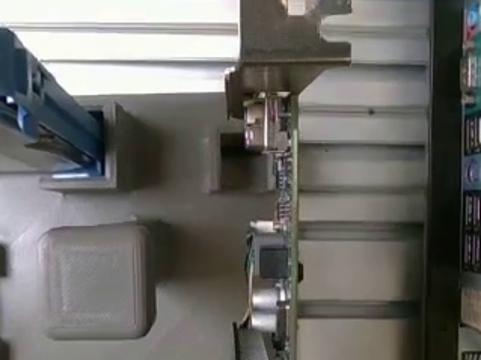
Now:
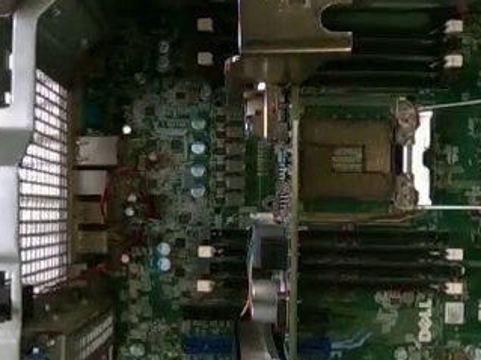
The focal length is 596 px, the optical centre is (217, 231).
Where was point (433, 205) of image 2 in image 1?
out of view
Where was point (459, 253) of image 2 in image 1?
out of view
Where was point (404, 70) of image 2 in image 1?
out of view
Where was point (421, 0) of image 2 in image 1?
out of view
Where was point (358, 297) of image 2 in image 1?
out of view
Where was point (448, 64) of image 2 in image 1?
out of view
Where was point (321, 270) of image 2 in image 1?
out of view
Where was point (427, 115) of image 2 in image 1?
out of view
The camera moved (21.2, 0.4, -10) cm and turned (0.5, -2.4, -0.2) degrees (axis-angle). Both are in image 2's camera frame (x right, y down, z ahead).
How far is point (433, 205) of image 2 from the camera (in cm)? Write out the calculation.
Same point in image 1: out of view, so can't triangulate
Depth by eye ≈ 35.3 cm
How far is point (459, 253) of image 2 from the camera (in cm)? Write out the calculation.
Same point in image 1: out of view, so can't triangulate
Depth by eye ≈ 34.5 cm
